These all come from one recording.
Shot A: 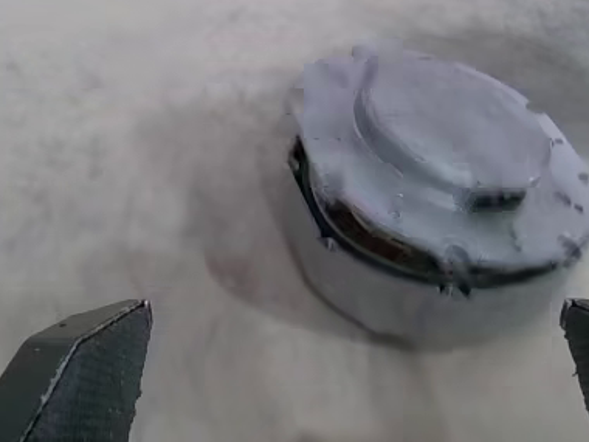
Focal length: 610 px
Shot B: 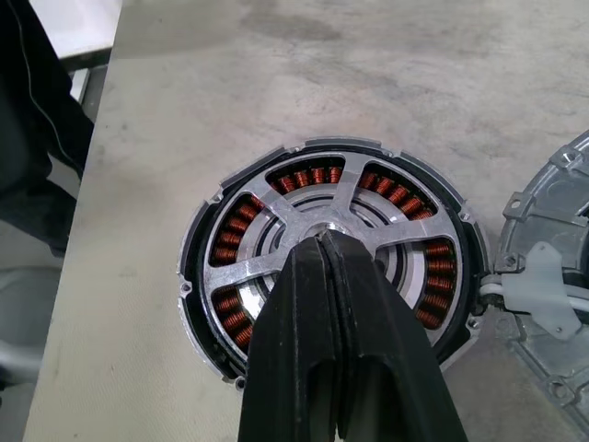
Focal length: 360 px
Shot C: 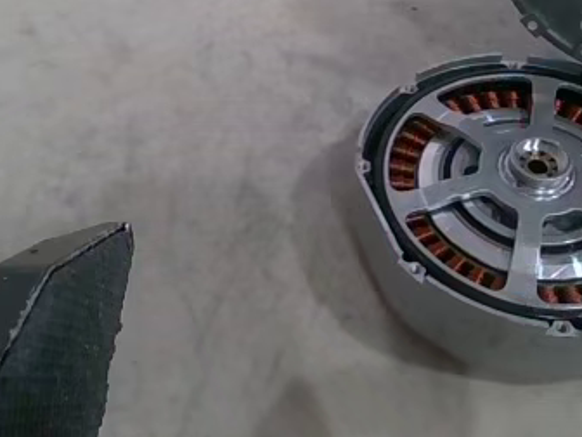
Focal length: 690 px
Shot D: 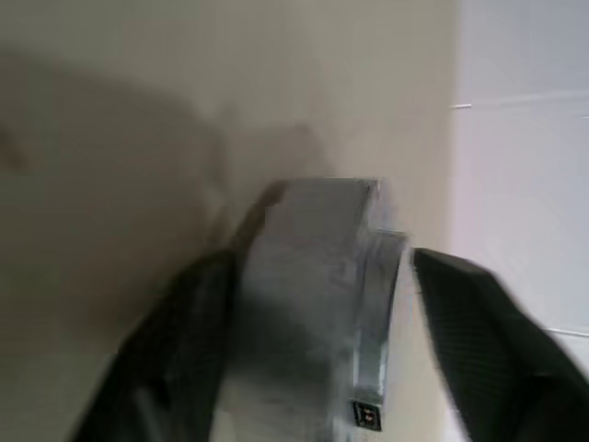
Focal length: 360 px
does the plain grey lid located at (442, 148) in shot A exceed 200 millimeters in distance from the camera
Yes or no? no
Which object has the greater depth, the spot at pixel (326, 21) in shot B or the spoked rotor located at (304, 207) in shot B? the spot at pixel (326, 21) in shot B
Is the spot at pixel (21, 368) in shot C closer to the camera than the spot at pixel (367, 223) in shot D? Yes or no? yes
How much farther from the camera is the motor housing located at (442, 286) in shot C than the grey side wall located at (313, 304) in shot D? 64 millimeters
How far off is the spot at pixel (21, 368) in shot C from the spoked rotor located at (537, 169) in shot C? 138 millimeters
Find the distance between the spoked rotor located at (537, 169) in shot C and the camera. 171 millimeters
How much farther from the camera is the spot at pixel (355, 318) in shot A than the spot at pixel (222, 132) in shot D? 75 millimeters
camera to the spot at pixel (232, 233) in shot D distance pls 101 millimeters
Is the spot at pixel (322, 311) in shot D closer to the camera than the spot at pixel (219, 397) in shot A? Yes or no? yes
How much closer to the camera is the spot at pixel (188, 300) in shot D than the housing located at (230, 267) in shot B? 38 millimeters
